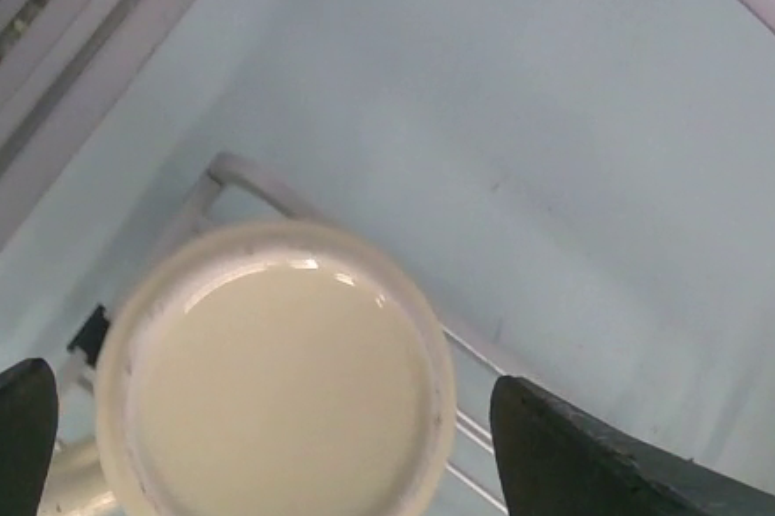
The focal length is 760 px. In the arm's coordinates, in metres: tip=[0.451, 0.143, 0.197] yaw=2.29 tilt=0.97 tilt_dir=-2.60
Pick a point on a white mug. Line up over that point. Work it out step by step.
White mug: pixel (266, 455)
Going straight down, the gripper lands at: (226, 385)
Gap right in the image: about 0.011 m
Gap up in the image: about -0.019 m
Image right, in the arm's axes = (cos(yaw), sin(yaw)) = (cos(2.29), sin(2.29)) = (-0.659, 0.752)
Image up, in the arm's axes = (-sin(yaw), cos(yaw)) = (-0.752, -0.659)
Move = gap right * image right + gap up * image up = 0.011 * (-0.659, 0.752) + (-0.019) * (-0.752, -0.659) = (0.007, 0.021) m
Target = tip + move = (0.451, 0.143) + (0.007, 0.021) = (0.458, 0.164) m
Distance to move = sqrt(0.007^2 + 0.021^2) = 0.022 m
Lined up before moving (within 0.02 m)? 0.022 >= 0.02, so no
